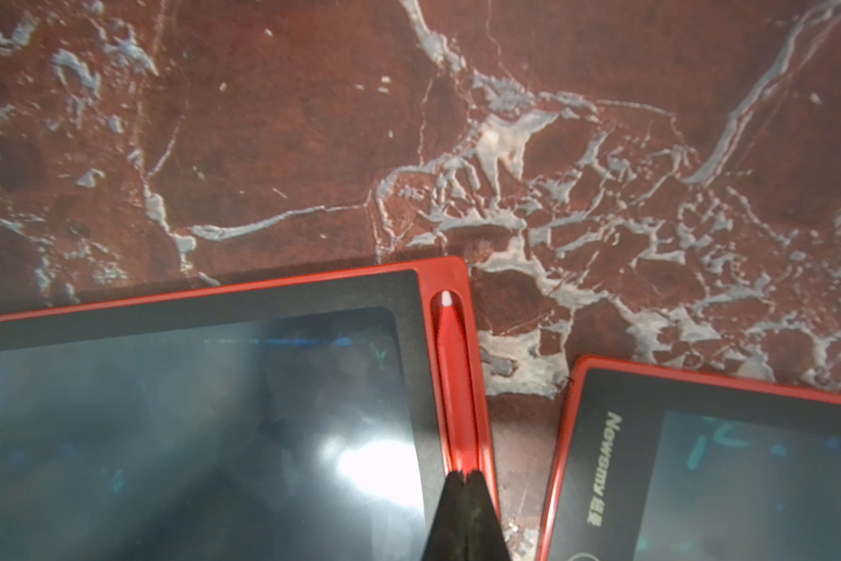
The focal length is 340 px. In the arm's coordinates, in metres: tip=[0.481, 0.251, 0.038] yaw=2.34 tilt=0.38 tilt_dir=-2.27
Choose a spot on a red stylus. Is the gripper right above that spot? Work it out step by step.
Red stylus: at (453, 373)
Spot straight below the gripper: (466, 459)
Gap right in the picture ≈ -0.004 m
Gap up in the picture ≈ 0.026 m
Picture right, in the arm's axes = (cos(yaw), sin(yaw)) = (cos(2.34), sin(2.34)) = (-0.696, 0.718)
Picture up, in the arm's axes = (-sin(yaw), cos(yaw)) = (-0.718, -0.696)
Move = gap right × picture right + gap up × picture up = -0.004 × (-0.696, 0.718) + 0.026 × (-0.718, -0.696) = (-0.016, -0.021) m
Goal = tip + move = (0.481, 0.251) + (-0.016, -0.021) = (0.465, 0.230) m
Distance to move = √((-0.016)² + (-0.021)²) = 0.026 m
Lined up (within 0.02 m)? 0.026 ≥ 0.02, so no
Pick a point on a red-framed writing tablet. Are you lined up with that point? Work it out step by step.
Red-framed writing tablet: at (199, 441)
Spot straight below the gripper: (466, 459)
Gap right in the picture ≈ -0.094 m
Gap up in the picture ≈ -0.001 m
Picture right, in the arm's axes = (cos(yaw), sin(yaw)) = (cos(2.34), sin(2.34)) = (-0.696, 0.718)
Picture up, in the arm's axes = (-sin(yaw), cos(yaw)) = (-0.718, -0.696)
Move = gap right × picture right + gap up × picture up = -0.094 × (-0.696, 0.718) + (-0.001) × (-0.718, -0.696) = (0.066, -0.067) m
Goal = tip + move = (0.481, 0.251) + (0.066, -0.067) = (0.547, 0.184) m
Distance to move = √(0.066² + (-0.067)²) = 0.094 m
Lined up (within 0.02 m)? 0.094 ≥ 0.02, so no
